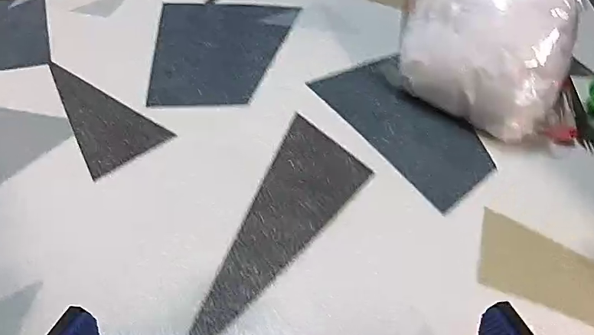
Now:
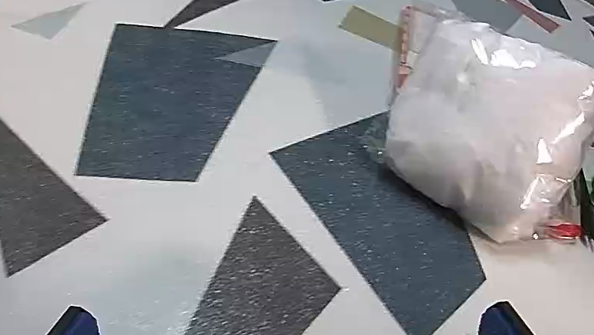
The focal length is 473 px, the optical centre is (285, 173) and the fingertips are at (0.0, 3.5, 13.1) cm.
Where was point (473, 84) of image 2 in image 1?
[464, 10]
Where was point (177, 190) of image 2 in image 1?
[232, 111]
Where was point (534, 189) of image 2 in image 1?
[526, 88]
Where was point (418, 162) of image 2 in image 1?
[427, 76]
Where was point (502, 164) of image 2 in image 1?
[495, 69]
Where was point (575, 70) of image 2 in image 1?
out of view
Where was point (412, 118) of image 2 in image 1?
[418, 42]
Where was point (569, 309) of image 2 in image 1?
[573, 195]
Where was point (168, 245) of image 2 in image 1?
[228, 150]
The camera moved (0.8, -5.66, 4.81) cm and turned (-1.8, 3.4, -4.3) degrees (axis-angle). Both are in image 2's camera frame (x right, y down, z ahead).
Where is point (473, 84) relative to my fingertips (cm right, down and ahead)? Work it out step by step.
Same point in image 1: (464, 10)
Lens distortion: too large to triangulate
Estimated depth ≈ 22.0 cm
Right of the camera ≈ 9.4 cm
Down from the camera ≈ -4.4 cm
From the fingertips = (right, down, depth) - fingertips = (9.4, -4.4, 22.0) - (0.0, 3.5, 13.1) = (9.4, -7.9, 8.9) cm
Between the fingers? no
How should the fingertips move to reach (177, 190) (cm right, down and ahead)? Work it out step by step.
Same point in image 1: (232, 111)
Lens distortion: small
Without the rotation = (232, 111) rotated by (1.8, -3.4, 4.3) degrees = (208, 90)
Disparity in y = 90 - 190 = -100 px
Pixels from centre = 90 - 173 = -83 px
Depth = (focal length × move down - pixels from centre × move ahead) / disparity = (473 × (-5.66) - (-83) × 4.81) / (-100) = (-2677.18 - (-399.23)) / (-100) = -2277.95 / (-100) = 22.8 cm
Right of the camera = (x - centre x) × depth / focal length = (177 - 285) × 22.8 / 473 = -5.2 cm
Down from the camera = (y - centre y) × depth / focal length = (190 - 173) × 22.8 / 473 = 0.8 cm
From the fingertips = (right, down, depth) - fingertips = (-5.2, 0.8, 22.8) - (0.0, 3.5, 13.1) = (-5.2, -2.7, 9.7) cm
Between the fingers? no
